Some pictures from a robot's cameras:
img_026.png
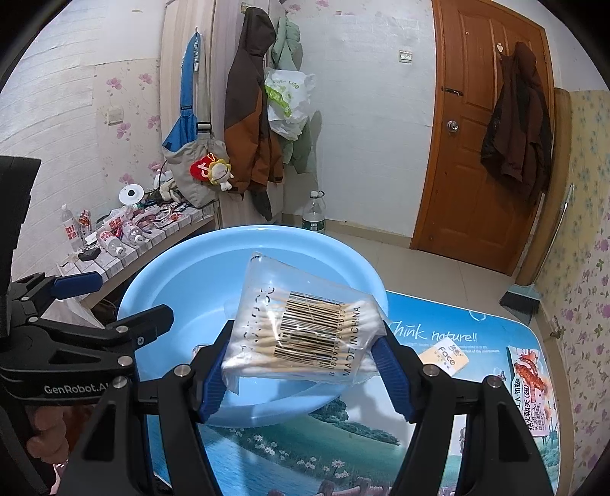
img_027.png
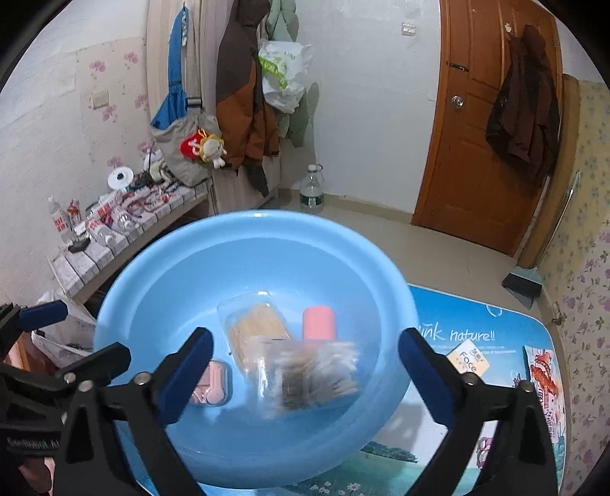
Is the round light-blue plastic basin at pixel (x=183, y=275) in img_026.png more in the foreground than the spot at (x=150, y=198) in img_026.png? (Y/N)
Y

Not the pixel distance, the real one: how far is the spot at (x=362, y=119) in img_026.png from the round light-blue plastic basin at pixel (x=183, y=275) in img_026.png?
around 141.4 centimetres

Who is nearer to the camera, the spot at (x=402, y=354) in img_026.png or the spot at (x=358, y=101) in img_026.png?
the spot at (x=402, y=354) in img_026.png

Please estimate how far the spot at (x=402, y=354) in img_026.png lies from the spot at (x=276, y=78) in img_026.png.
around 120.7 centimetres

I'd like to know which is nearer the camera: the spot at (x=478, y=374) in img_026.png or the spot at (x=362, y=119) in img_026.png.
the spot at (x=478, y=374) in img_026.png

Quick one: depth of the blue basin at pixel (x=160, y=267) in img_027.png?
around 20.4 centimetres

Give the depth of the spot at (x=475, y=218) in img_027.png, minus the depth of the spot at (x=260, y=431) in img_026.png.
107.4 centimetres

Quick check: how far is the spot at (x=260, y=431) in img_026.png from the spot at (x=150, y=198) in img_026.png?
around 113.0 centimetres

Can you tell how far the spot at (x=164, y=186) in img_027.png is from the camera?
around 86.0 centimetres

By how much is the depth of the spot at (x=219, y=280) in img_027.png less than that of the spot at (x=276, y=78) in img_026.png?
60.0 centimetres

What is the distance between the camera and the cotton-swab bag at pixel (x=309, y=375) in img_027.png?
around 15.3 centimetres

